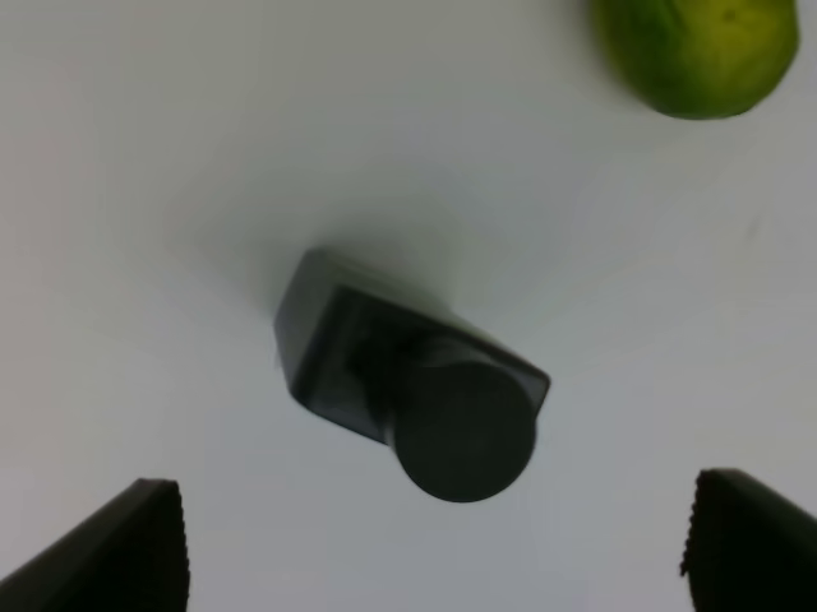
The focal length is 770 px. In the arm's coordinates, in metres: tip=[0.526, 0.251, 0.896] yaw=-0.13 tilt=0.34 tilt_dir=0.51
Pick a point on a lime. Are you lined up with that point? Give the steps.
Lime: pixel (698, 51)
Where the gripper would land: (390, 433)
Error right in the picture ~ 0.121 m
Error up in the picture ~ 0.083 m
Picture right, in the arm's axes = (cos(yaw), sin(yaw)) = (cos(-0.13), sin(-0.13)) = (0.992, -0.130)
Picture up, in the arm's axes = (-sin(yaw), cos(yaw)) = (0.130, 0.992)
Move = error right * picture right + error up * picture up = 0.121 * (0.992, -0.130) + 0.083 * (0.130, 0.992) = (0.131, 0.067) m
New position = tip + move = (0.526, 0.251) + (0.131, 0.067) = (0.657, 0.318) m
Length of the move = sqrt(0.131**2 + 0.067**2) = 0.147 m
Lined up (within 0.02 m)? 0.147 >= 0.02, so no
